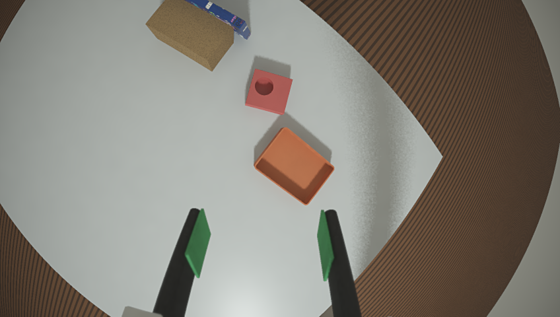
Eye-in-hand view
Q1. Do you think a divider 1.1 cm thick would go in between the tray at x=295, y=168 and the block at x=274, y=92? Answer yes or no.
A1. yes

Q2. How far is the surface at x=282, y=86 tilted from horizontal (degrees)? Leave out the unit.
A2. 0

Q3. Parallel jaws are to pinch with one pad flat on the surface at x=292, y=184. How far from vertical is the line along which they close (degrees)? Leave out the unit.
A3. 0

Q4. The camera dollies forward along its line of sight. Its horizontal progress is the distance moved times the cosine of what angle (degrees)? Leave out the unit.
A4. 78

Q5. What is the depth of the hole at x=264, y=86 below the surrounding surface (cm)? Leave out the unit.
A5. 1.5

